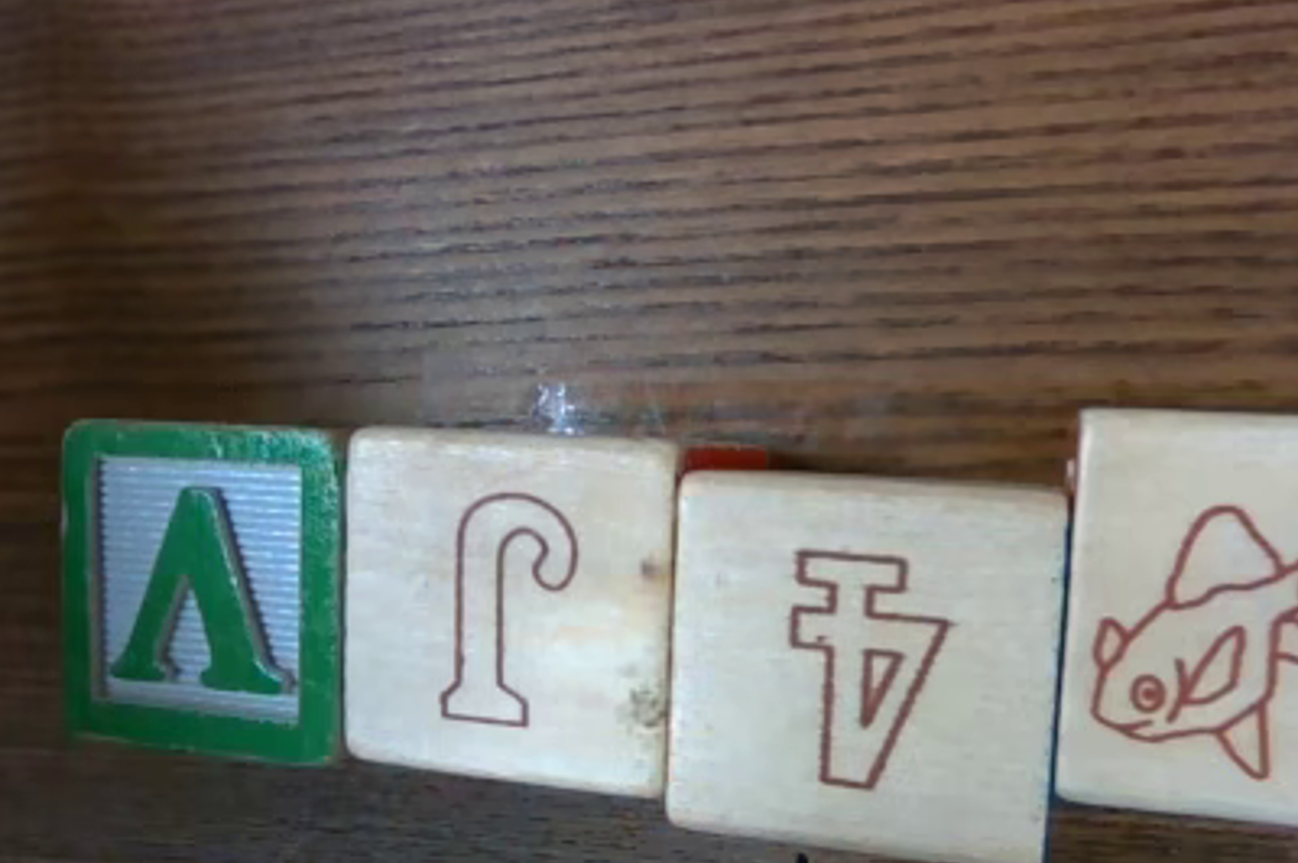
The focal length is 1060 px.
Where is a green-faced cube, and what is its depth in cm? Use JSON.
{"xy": [202, 536], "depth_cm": 9.3}
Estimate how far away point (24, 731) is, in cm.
13.6
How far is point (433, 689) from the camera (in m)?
0.089
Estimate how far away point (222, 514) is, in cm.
9.2
